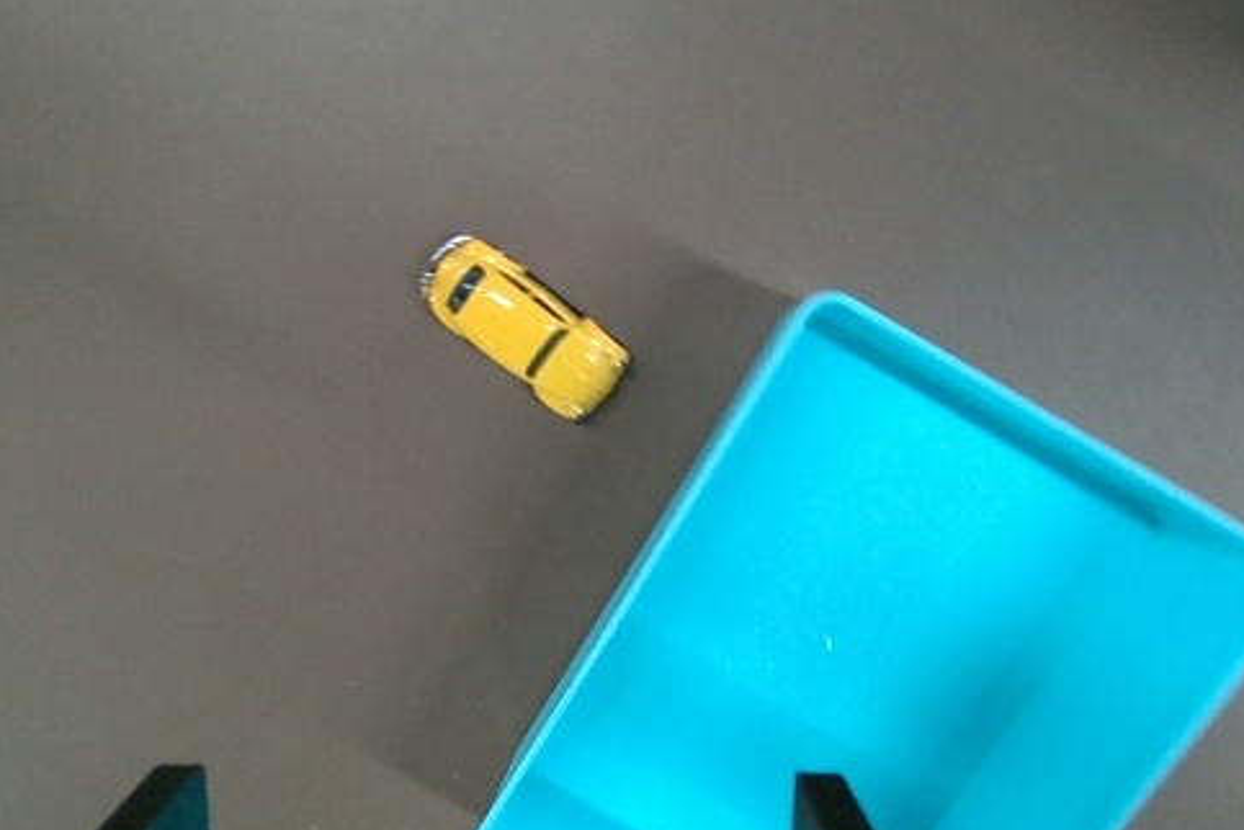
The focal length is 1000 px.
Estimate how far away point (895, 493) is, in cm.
51.4
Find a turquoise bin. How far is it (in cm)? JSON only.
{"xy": [905, 583], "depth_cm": 52.1}
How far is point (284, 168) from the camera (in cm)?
51.2
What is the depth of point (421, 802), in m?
0.569
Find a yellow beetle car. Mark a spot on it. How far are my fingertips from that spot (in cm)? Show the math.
Where the fingertips would meet: at (509, 795), depth ~ 16.4 cm
Yellow beetle car: at (480, 292), depth ~ 48.5 cm
Forward = object depth - fingertip depth = 48.5 - 16.4 = 32.1 cm
Right of the fingertips ~ -3.5 cm
Down from the fingertips ~ -12.7 cm
Straight-line distance = sqrt(forward**2 + right**2 + down**2) = sqrt(32.1**2 + (-3.5)**2 + (-12.7)**2) = 34.7 cm
